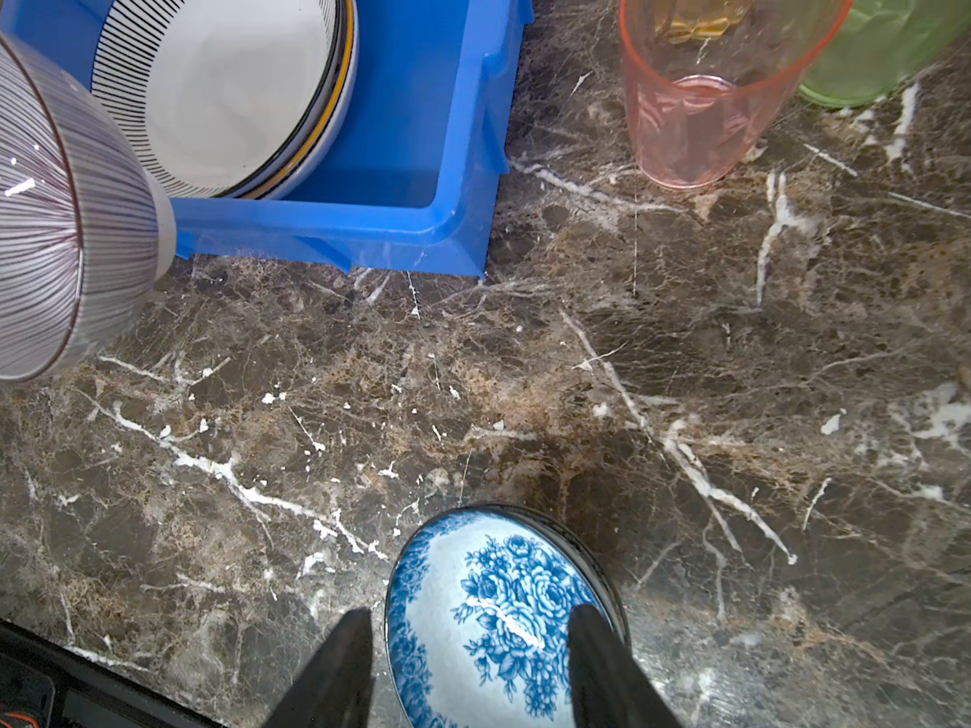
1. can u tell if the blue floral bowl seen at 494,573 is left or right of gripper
right
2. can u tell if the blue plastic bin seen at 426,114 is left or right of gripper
left
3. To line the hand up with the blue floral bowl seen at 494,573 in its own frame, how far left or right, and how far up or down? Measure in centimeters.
1.5 centimeters right; 10.2 centimeters down
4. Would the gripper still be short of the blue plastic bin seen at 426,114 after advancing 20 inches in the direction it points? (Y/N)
N
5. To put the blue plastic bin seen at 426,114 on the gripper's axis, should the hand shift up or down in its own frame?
up
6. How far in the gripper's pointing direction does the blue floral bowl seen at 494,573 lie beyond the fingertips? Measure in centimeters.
around 10.3 centimeters
